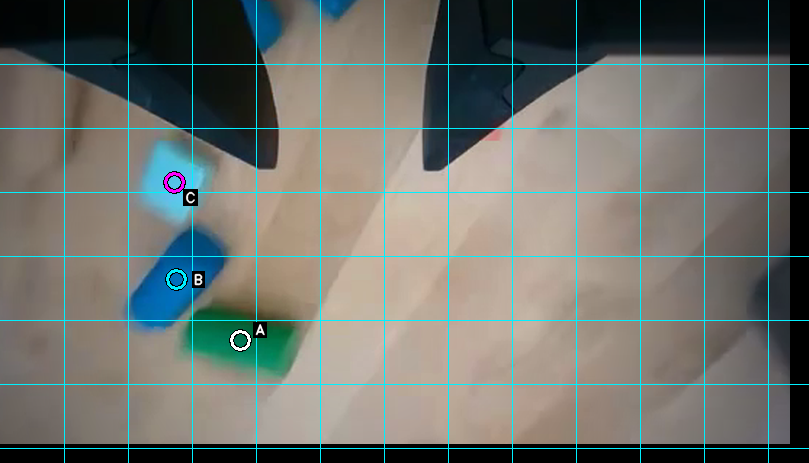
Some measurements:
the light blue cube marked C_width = 0.03 metres.
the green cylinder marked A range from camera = 0.27 metres.
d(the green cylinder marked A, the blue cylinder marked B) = 0.05 metres.
